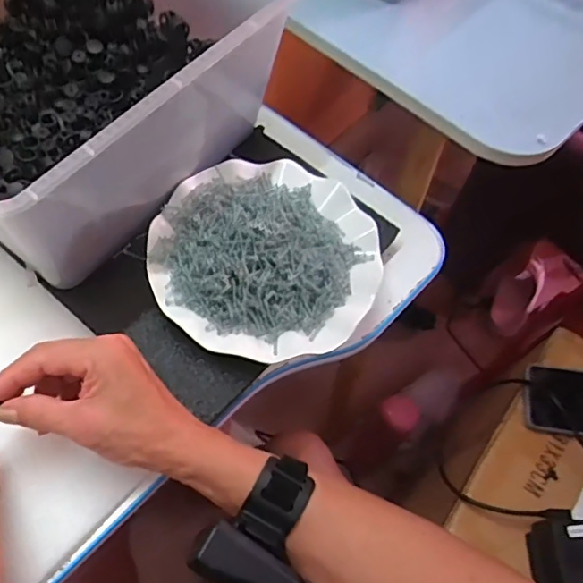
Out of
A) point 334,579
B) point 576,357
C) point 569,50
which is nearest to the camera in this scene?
point 334,579

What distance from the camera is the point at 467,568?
0.338 metres

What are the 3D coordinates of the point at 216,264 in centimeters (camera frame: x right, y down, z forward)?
(-5.9, -1.8, 42.9)

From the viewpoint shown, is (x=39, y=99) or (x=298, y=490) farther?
(x=39, y=99)

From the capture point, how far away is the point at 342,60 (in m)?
0.555

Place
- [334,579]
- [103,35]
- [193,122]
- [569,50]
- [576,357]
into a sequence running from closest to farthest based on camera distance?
[334,579]
[193,122]
[103,35]
[569,50]
[576,357]

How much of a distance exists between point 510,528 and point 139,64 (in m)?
0.603

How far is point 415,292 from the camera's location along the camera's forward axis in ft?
1.644

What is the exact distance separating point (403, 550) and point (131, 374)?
0.207 metres

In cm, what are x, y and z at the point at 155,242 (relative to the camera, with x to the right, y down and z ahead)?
(-11.2, -3.6, 45.2)

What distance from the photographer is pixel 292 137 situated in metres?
0.578

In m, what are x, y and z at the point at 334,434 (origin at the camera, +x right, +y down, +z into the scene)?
(0.081, 0.286, 1.084)

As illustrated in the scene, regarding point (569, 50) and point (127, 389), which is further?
point (569, 50)

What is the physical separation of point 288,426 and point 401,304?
746 mm

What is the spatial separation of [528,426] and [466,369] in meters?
0.480

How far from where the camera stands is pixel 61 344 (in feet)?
1.128

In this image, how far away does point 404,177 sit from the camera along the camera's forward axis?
701mm

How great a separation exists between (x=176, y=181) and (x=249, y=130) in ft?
0.322

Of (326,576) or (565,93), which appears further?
(565,93)

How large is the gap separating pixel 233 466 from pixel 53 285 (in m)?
0.213

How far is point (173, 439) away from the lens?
1.151 ft

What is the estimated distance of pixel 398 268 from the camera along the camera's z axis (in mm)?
513

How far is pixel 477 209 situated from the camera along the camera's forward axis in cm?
108.3
